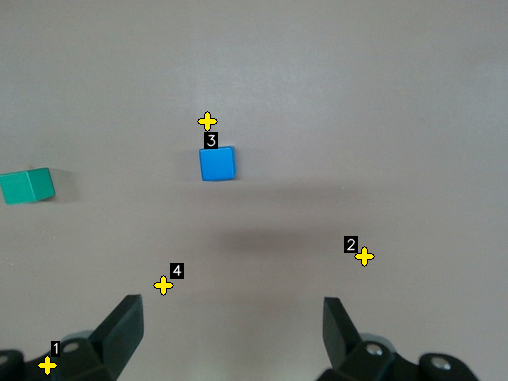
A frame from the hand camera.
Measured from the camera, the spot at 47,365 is 0.10 meters away.
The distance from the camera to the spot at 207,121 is 0.51 meters.
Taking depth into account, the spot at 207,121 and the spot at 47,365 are 0.44 meters apart.
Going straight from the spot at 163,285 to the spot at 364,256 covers 0.37 meters.
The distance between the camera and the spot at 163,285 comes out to 0.56 meters.
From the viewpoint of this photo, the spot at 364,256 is 0.55 meters away.
